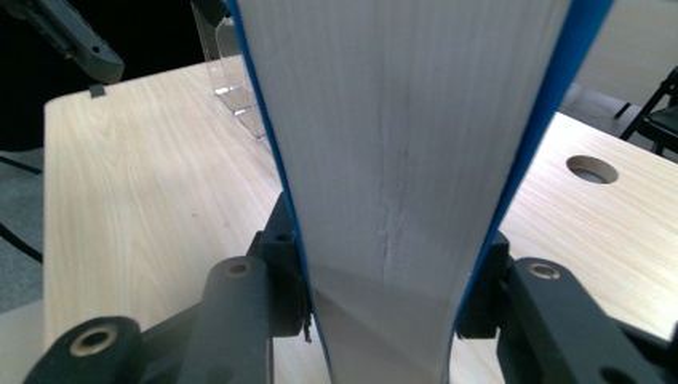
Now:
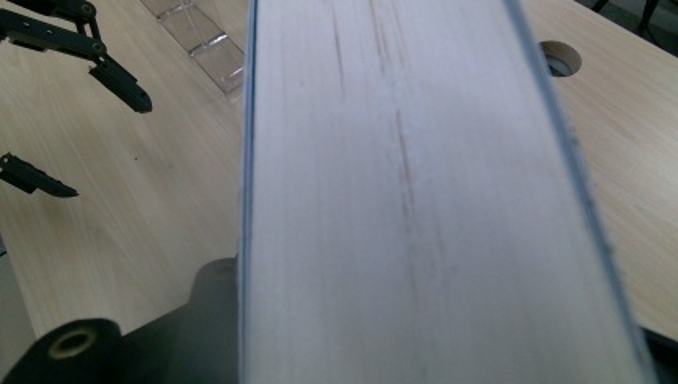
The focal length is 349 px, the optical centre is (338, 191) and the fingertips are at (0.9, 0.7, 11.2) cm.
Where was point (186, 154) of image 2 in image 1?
[243, 216]
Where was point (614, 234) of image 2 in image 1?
out of view
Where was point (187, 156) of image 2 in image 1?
[244, 217]
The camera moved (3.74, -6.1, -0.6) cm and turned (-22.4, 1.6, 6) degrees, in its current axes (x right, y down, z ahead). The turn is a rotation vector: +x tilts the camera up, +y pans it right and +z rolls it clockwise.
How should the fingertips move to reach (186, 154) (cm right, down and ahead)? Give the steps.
Match in image 1: (243, 216)
Lens distortion: small
Without the rotation = (243, 216) rotated by (22.4, -1.6, -6) degrees = (224, 87)
Shift in y = 87 - 154 = -67 px
Pixels from centre = 87 - 191 = -104 px
Depth = (focal length * move down - pixels from centre * move ahead) / shift = (349 * (-6.1) - (-104) * (-0.6)) / (-67) = (-2128.9 - 62.4) / (-67) = -2191.3 / (-67) = 32.7 cm
Right of the camera = (x - centre x) * depth / focal length = (186 - 338) * 32.7 / 349 = -14.2 cm
Down from the camera = (y - centre y) * depth / focal length = (154 - 191) * 32.7 / 349 = -3.5 cm
Offset = (right, down, depth) - fingertips = (-14.2, -3.5, 32.7) - (0.9, 0.7, 11.2) = (-15.1, -4.2, 21.5) cm
Between the fingers? no
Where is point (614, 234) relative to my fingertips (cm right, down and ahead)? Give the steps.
Match in image 1: out of view, so can't triangulate
Estimated depth: about 27.1 cm
Right of the camera: about 21.7 cm
Down from the camera: about 3.4 cm
Offset = (right, down, depth) - fingertips = (21.7, 3.4, 27.1) - (0.9, 0.7, 11.2) = (20.8, 2.7, 15.9) cm
Between the fingers? no
